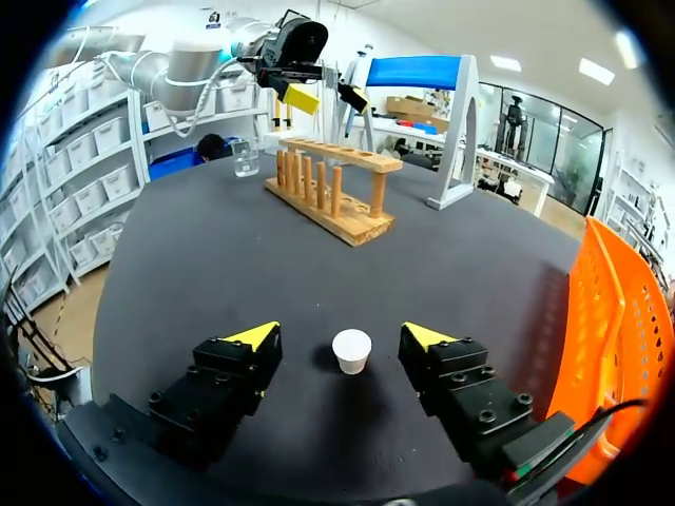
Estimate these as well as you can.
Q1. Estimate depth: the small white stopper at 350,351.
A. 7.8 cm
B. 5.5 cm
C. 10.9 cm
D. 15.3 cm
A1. C.

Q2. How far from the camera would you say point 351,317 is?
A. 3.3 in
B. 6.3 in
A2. B.

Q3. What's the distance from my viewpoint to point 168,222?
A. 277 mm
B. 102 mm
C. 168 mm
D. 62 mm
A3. A.

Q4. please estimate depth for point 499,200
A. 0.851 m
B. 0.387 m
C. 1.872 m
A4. B.

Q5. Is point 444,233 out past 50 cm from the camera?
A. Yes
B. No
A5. B.

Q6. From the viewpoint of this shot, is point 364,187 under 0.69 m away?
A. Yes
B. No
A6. A.

